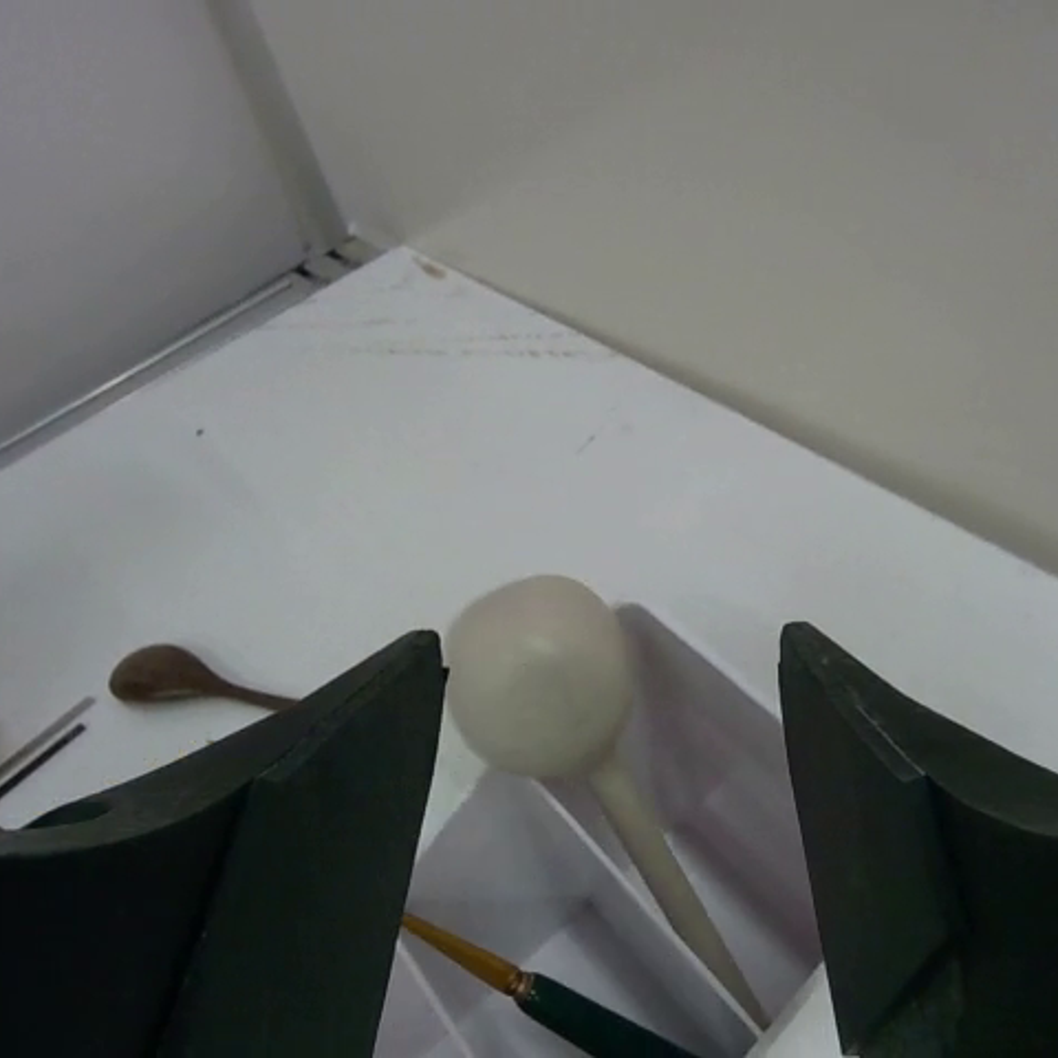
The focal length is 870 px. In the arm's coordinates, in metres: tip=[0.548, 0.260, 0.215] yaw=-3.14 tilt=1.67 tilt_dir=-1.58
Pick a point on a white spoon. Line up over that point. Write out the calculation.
White spoon: at (536, 651)
Spot straight below the gripper: (667, 878)
Gap right in the image ≈ -0.024 m
Gap up in the image ≈ 0.030 m
Image right, in the arm's axes = (cos(yaw), sin(yaw)) = (cos(-3.14), sin(-3.14)) = (-1.000, -0.002)
Image up, in the arm's axes = (-sin(yaw), cos(yaw)) = (0.002, -1.000)
Move = gap right · image right + gap up · image up = -0.024 · (-1.000, -0.002) + 0.030 · (0.002, -1.000) = (0.024, -0.030) m
New position = tip + move = (0.548, 0.260) + (0.024, -0.030) = (0.572, 0.230) m
Distance to move = √(0.024² + (-0.030)²) = 0.038 m
Lined up before moving (within 0.02 m)? 0.038 ≥ 0.02, so no
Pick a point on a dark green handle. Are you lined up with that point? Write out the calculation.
Dark green handle: at (571, 1015)
Spot straight below the gripper: (667, 878)
Gap right in the image ≈ -0.032 m
Gap up in the image ≈ -0.017 m
Image right, in the arm's axes = (cos(yaw), sin(yaw)) = (cos(-3.14), sin(-3.14)) = (-1.000, -0.002)
Image up, in the arm's axes = (-sin(yaw), cos(yaw)) = (0.002, -1.000)
Move = gap right · image right + gap up · image up = -0.032 · (-1.000, -0.002) + (-0.017) · (0.002, -1.000) = (0.032, 0.017) m
New position = tip + move = (0.548, 0.260) + (0.032, 0.017) = (0.580, 0.277) m
Distance to move = √(0.032² + 0.017²) = 0.036 m
Lined up (within 0.02 m)? 0.036 ≥ 0.02, so no
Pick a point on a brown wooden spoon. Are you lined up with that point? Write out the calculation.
Brown wooden spoon: at (155, 673)
Spot straight below the gripper: (667, 878)
Gap right in the image ≈ -0.244 m
Gap up in the image ≈ 0.148 m
Image right, in the arm's axes = (cos(yaw), sin(yaw)) = (cos(-3.14), sin(-3.14)) = (-1.000, -0.002)
Image up, in the arm's axes = (-sin(yaw), cos(yaw)) = (0.002, -1.000)
Move = gap right · image right + gap up · image up = -0.244 · (-1.000, -0.002) + 0.148 · (0.002, -1.000) = (0.244, -0.148) m
New position = tip + move = (0.548, 0.260) + (0.244, -0.148) = (0.792, 0.112) m
Distance to move = √(0.244² + (-0.148)²) = 0.285 m
Lined up (within 0.02 m)? 0.285 ≥ 0.02, so no
